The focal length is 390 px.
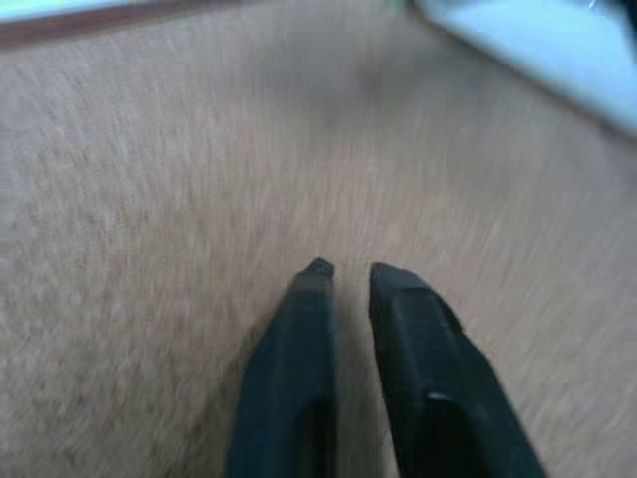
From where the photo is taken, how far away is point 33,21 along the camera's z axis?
0.576 ft

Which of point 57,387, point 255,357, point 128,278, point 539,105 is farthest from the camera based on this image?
point 539,105

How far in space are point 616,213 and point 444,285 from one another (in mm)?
123

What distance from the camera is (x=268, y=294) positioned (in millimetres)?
121

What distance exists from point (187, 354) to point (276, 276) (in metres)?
0.035

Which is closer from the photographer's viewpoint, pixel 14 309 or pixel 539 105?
pixel 14 309

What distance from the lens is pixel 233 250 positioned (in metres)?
0.128

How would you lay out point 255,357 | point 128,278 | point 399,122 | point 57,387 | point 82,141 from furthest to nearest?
point 399,122
point 82,141
point 128,278
point 57,387
point 255,357

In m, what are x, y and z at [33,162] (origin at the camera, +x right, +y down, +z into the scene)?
(-0.097, -0.027, 0.131)

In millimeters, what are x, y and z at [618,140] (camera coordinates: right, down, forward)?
(195, -65, 249)

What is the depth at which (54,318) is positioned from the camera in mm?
103

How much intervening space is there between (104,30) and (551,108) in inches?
10.57

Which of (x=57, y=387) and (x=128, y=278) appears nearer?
(x=57, y=387)

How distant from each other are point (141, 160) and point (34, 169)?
34 mm

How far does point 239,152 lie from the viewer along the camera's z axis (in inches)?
6.16

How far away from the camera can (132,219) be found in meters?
0.126

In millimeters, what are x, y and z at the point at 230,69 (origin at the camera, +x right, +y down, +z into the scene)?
(-43, -86, 192)

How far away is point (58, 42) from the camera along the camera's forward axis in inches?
6.83

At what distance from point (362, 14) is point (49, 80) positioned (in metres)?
0.211

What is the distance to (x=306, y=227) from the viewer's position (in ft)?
0.461

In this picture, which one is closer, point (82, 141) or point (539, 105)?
point (82, 141)

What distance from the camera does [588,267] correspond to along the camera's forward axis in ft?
0.536

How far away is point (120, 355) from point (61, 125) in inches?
3.76
